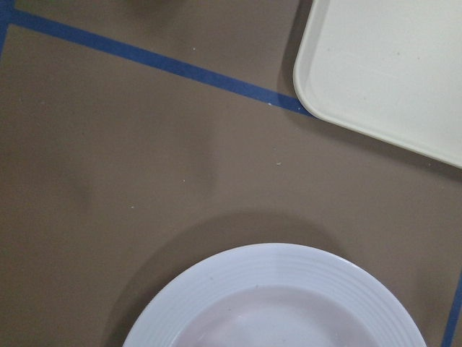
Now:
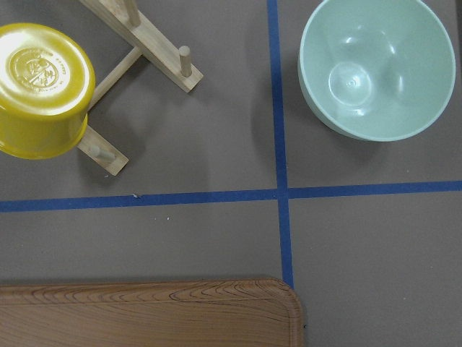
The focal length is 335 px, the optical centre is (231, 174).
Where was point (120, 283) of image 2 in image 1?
out of view
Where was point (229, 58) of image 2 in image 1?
out of view
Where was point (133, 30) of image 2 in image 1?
out of view
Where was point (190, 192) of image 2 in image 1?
out of view
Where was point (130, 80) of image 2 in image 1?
out of view
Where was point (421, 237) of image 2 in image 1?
[191, 144]
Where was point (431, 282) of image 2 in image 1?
[185, 201]
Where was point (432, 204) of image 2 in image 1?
[220, 109]
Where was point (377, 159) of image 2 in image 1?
[165, 27]
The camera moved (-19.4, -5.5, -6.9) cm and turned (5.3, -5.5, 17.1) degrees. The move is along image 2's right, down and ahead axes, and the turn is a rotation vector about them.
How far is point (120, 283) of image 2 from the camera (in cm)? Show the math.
In image 1: out of view, so can't triangulate
Estimated depth ≈ 29.6 cm
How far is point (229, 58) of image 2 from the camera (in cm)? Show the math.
In image 1: out of view, so can't triangulate
Estimated depth ≈ 32.2 cm
